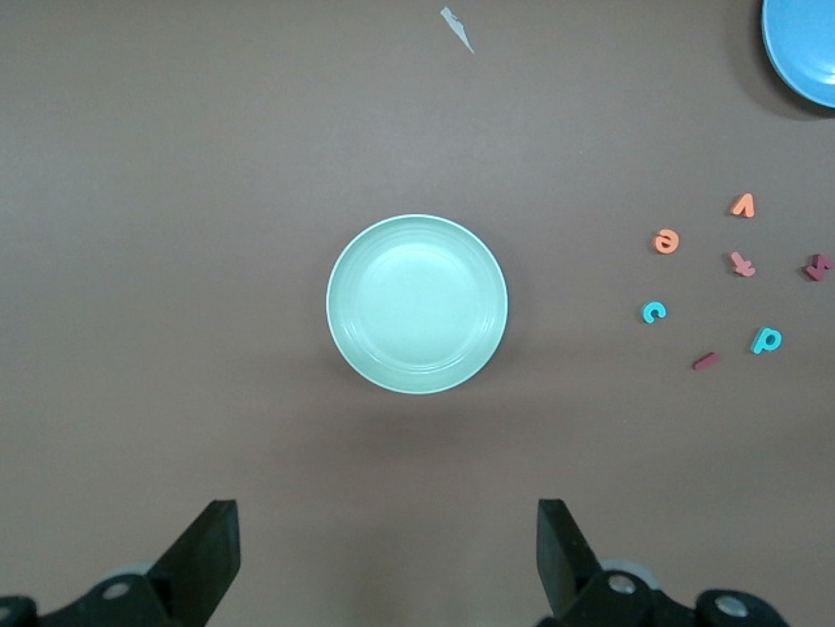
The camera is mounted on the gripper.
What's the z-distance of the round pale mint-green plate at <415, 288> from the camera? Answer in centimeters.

57 centimetres

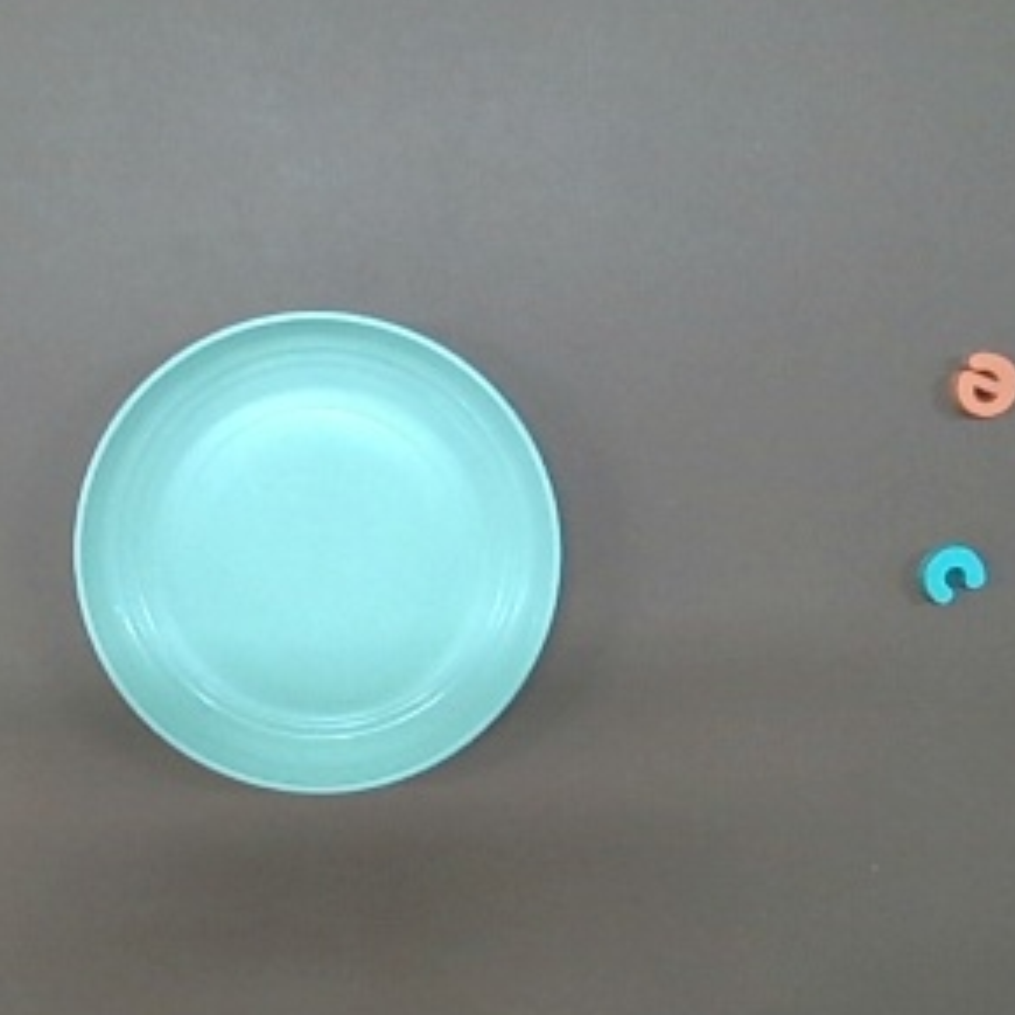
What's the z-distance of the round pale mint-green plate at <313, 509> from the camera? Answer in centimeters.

57 centimetres

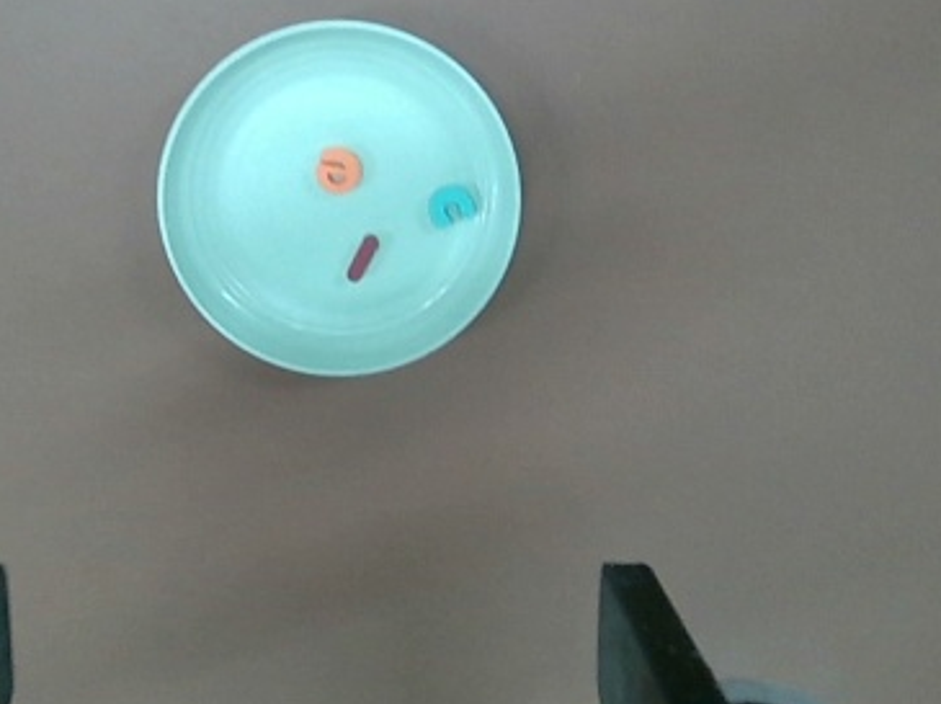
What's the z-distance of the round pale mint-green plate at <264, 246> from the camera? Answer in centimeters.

57 centimetres

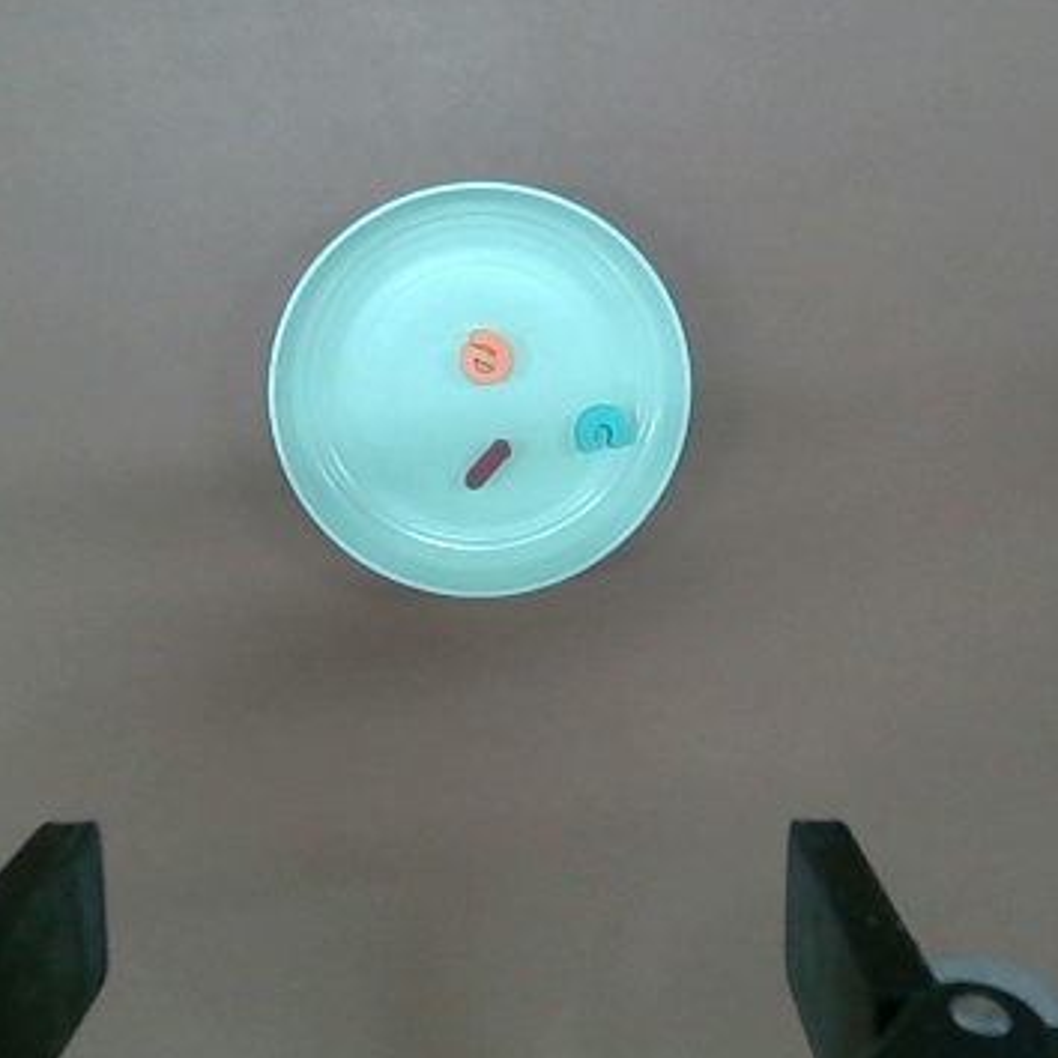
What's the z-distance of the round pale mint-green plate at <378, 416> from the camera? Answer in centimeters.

56 centimetres

